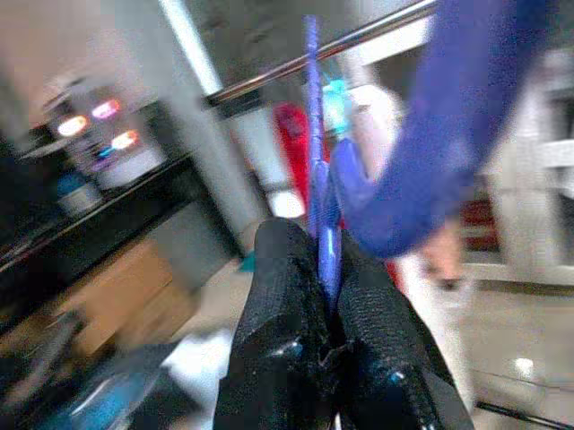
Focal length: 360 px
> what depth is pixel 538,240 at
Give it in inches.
38.5 inches
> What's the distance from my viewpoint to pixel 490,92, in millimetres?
44 millimetres
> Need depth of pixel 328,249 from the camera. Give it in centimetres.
7.5 centimetres
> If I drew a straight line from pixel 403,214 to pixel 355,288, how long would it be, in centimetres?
2.0 centimetres
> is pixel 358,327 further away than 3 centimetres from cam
Yes
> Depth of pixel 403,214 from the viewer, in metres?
0.055 metres
